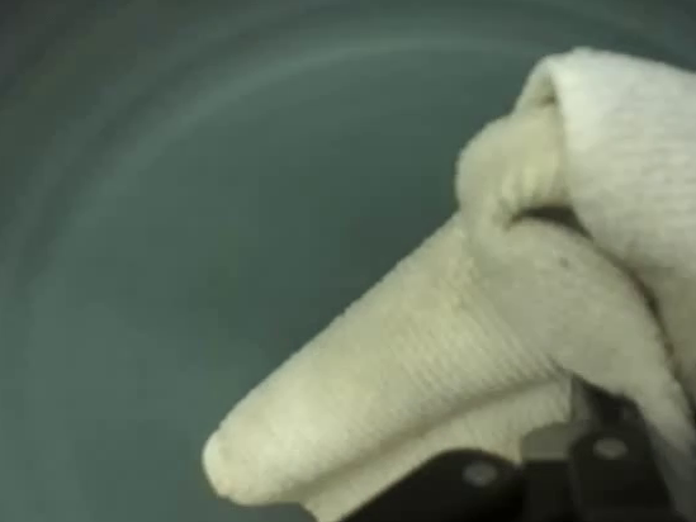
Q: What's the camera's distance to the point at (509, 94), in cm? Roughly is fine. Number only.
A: 17
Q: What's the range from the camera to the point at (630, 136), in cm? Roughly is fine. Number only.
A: 13
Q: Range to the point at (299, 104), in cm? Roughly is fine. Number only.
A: 18
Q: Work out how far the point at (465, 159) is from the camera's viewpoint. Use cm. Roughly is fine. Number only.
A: 15
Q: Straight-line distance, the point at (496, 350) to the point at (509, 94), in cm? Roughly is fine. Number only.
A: 5
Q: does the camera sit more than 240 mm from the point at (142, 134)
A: no
